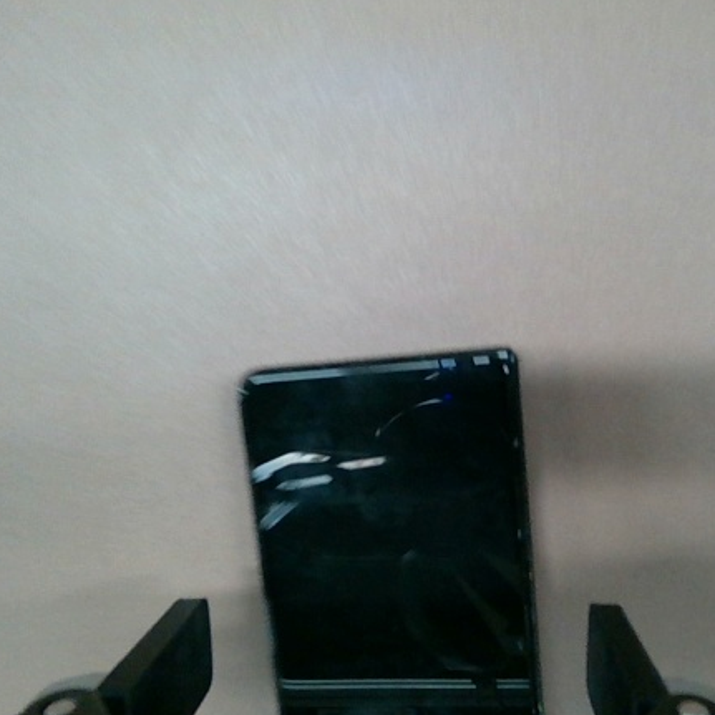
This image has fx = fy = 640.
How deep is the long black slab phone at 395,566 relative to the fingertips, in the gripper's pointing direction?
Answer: 0.008 m
